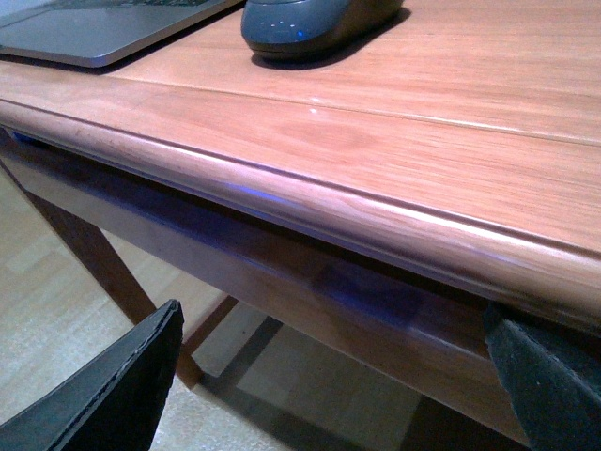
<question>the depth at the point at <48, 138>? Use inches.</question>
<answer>7.7 in</answer>
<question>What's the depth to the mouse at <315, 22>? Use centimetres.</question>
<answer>17.0 cm</answer>
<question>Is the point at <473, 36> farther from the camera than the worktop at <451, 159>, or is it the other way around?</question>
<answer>the point at <473, 36></answer>
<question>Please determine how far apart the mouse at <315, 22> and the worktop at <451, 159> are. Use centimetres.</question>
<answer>10.4 cm</answer>
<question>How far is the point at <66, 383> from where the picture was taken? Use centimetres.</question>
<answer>6.8 cm</answer>
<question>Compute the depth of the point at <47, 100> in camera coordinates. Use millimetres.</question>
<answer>213 mm</answer>
